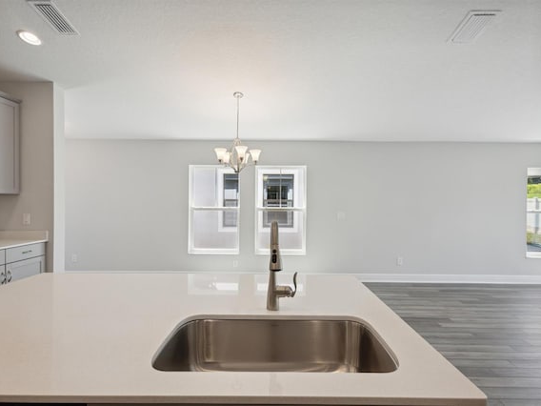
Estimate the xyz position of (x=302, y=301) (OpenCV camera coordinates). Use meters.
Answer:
(0.13, 0.40, 1.27)

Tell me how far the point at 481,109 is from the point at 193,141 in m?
4.19

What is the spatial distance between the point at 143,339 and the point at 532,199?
6.75 meters

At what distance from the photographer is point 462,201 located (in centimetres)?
539

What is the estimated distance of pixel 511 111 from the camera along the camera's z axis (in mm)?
3975

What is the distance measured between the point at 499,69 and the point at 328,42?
171cm

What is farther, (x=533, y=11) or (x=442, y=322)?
(x=442, y=322)

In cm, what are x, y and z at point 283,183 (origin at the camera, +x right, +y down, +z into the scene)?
(23, -34, 553)

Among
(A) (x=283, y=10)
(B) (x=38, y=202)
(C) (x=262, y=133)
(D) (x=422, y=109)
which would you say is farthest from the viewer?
(C) (x=262, y=133)

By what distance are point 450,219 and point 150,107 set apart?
5.01m

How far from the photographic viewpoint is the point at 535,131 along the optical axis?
4.71 meters

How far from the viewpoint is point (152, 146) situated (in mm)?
5365

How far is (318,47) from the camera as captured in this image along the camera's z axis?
99.5 inches

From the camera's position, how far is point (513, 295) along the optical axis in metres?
4.65

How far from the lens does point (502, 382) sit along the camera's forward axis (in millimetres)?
2393

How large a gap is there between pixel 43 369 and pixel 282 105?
3461 millimetres

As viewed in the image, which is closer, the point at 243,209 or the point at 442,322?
the point at 442,322

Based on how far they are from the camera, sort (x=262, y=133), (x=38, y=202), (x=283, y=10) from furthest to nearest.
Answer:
1. (x=262, y=133)
2. (x=38, y=202)
3. (x=283, y=10)

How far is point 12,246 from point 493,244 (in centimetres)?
662

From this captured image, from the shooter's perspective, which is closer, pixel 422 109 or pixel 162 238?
pixel 422 109

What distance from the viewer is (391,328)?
101 centimetres

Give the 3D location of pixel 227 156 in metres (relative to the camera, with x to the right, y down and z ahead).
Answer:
(-0.48, -0.51, 3.49)

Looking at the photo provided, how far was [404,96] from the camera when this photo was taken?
353 cm
